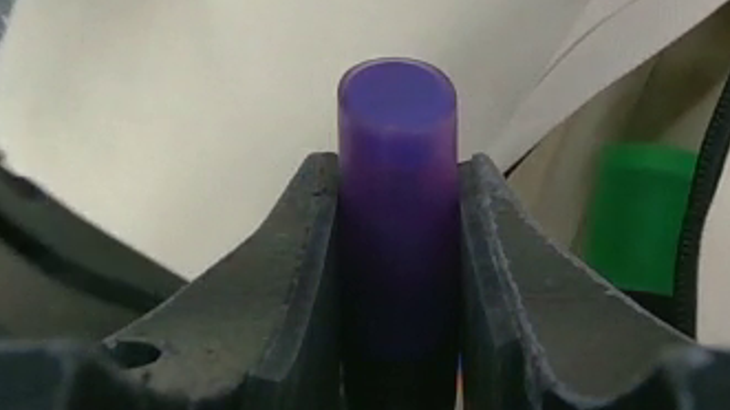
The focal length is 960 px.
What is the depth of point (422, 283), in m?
0.122
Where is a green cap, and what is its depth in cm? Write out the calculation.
Location: (642, 177)
Opposite edges: (588, 206), (679, 224)
Size in pixels = sqrt((679 - 588)^2 + (224 - 206)^2) = 93 px
Actual size ≈ 1.9 cm
Depth = focal length * actual size / size in pixels = 960 * 1.9 / 93 = 19.6 cm
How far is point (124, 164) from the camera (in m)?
0.275
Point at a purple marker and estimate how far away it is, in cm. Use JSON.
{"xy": [395, 225], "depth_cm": 11.9}
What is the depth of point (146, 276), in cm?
14.2
